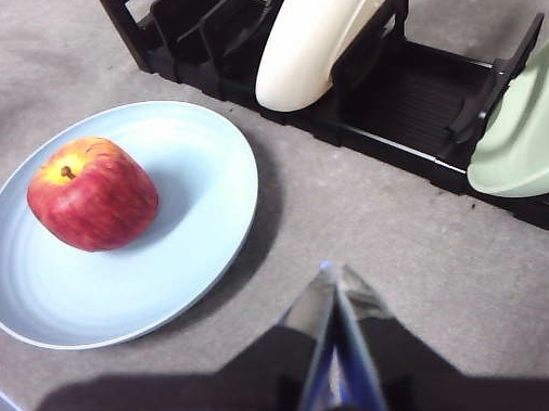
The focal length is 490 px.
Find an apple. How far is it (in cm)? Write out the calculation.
Position in the image: (92, 195)
Edges: (52, 155), (134, 237)
Apparent span = √((134 − 52)² + (237 − 155)²) = 116 px
Physical span ≈ 7.3 cm
Depth = focal length × physical span / apparent span = 490 × 7.3 / 116 = 30.8 cm
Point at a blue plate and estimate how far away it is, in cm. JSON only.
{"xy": [56, 295], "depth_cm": 32.9}
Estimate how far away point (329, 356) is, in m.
0.113
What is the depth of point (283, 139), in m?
0.394
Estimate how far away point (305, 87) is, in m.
0.304
